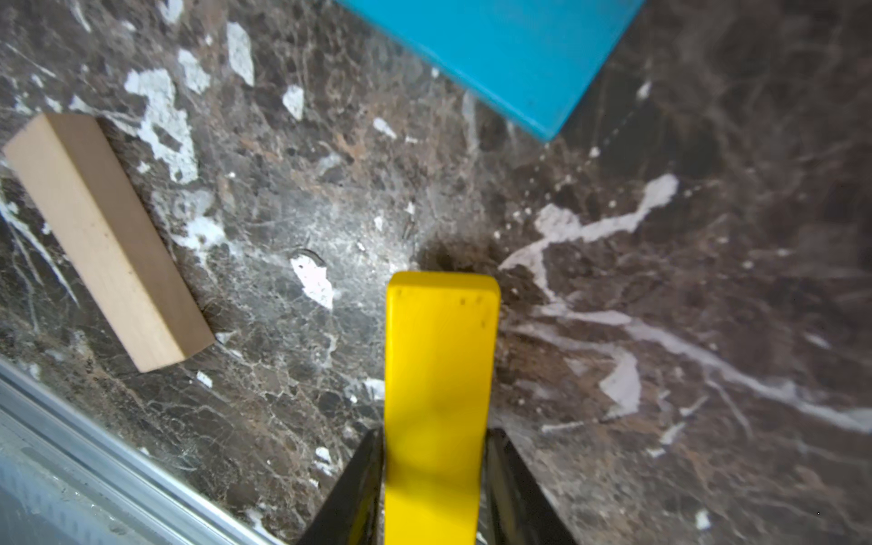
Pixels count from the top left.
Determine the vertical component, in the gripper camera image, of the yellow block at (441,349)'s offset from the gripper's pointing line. Up by 3.6 cm
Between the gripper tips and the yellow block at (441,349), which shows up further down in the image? The gripper tips
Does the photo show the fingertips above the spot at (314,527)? Yes
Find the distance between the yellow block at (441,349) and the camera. Roughly 7.9 cm
